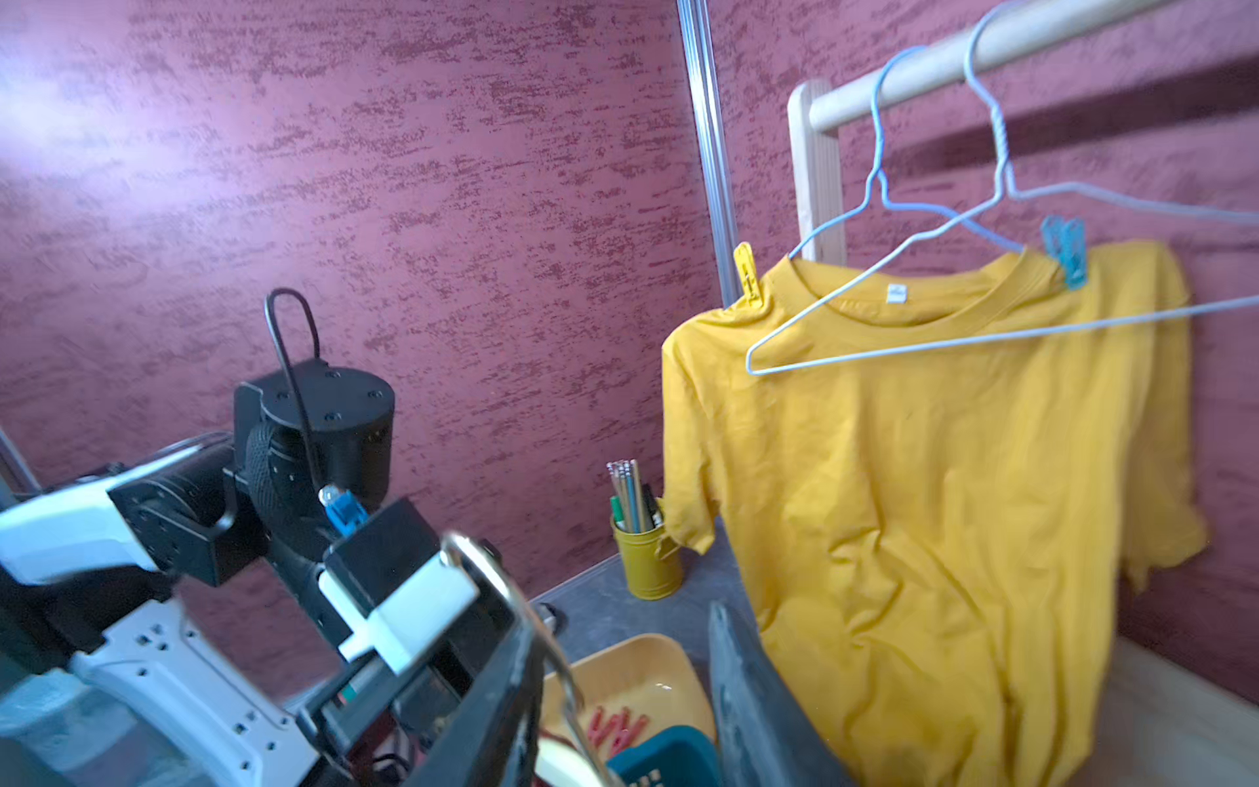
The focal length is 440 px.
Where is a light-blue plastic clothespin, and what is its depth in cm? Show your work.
Pixel: (1067, 247)
Edge pixels: (1062, 218), (1069, 289)
Size in pixels = √((1069 - 1062)² + (289 - 218)²) = 71 px
Real size ≈ 5.3 cm
Depth = focal length × real size / size in pixels = 440 × 5.3 / 71 = 32.8 cm
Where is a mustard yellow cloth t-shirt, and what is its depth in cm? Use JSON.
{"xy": [920, 477], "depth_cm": 42.7}
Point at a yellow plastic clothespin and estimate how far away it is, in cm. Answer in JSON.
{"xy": [746, 272], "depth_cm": 40.2}
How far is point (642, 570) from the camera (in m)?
0.670
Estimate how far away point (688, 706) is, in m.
0.501
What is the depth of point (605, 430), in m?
0.811
